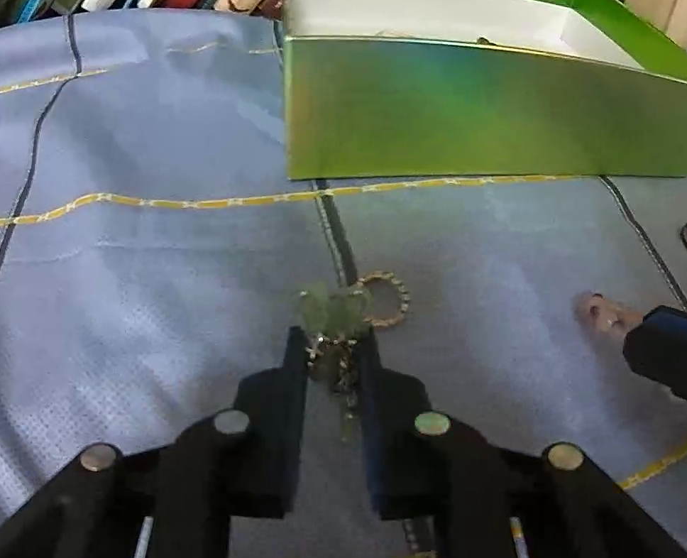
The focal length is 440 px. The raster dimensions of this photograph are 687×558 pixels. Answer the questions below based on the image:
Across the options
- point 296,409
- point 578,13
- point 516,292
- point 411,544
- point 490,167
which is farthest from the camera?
point 578,13

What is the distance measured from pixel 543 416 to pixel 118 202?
20.2 centimetres

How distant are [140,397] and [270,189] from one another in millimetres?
110

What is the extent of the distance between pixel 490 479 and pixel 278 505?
1.46 inches

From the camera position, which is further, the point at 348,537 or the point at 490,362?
the point at 490,362

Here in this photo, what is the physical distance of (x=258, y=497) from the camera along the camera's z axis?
7.0cm

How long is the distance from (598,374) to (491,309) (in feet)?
0.177

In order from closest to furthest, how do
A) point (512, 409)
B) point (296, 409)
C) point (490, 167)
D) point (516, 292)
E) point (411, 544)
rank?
point (296, 409) < point (411, 544) < point (512, 409) < point (516, 292) < point (490, 167)

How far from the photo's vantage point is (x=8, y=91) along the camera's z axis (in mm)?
241

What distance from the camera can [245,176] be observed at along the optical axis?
201 millimetres

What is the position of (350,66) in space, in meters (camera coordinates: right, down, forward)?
(0.003, -0.081, 0.153)

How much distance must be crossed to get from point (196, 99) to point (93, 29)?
4.99 inches

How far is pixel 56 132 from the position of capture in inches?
8.31

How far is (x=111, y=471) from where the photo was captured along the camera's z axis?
6.6cm

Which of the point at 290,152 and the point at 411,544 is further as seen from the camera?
the point at 290,152

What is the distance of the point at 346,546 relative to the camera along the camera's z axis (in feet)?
0.377

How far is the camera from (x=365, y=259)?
0.177 m

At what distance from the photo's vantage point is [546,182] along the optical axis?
8.47 inches

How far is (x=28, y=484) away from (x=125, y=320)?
0.242ft

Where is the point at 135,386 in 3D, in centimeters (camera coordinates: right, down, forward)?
(-7.1, 3.9, 13.6)

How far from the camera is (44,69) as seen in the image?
25.2cm

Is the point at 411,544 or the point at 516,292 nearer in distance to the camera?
the point at 411,544

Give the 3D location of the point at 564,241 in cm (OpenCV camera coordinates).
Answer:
(10.7, -1.6, 19.2)
